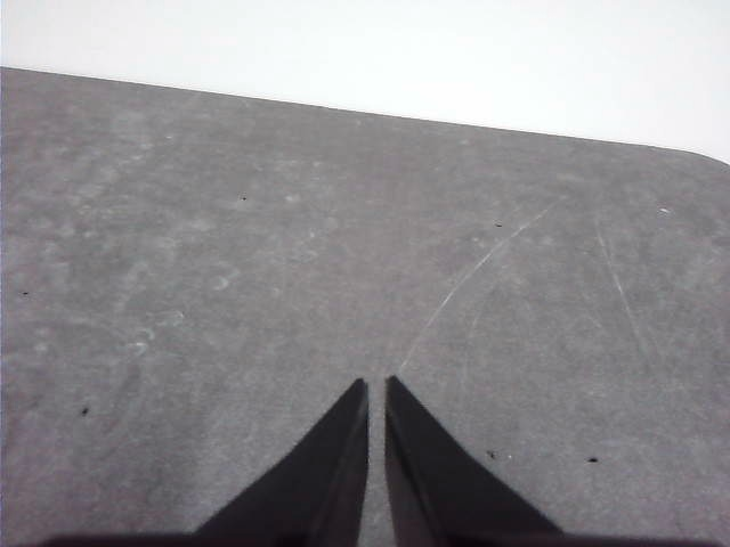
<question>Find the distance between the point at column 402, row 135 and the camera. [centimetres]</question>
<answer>approximately 64.0 centimetres</answer>
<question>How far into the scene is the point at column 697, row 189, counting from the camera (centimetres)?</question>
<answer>approximately 61.2 centimetres</answer>
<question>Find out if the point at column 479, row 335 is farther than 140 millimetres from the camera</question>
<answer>yes</answer>
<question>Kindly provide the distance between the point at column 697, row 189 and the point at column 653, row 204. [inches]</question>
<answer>approximately 4.1 inches</answer>
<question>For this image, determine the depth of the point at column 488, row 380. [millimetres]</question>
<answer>approximately 299 millimetres</answer>
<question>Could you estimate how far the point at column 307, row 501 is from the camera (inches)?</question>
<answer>approximately 2.9 inches</answer>
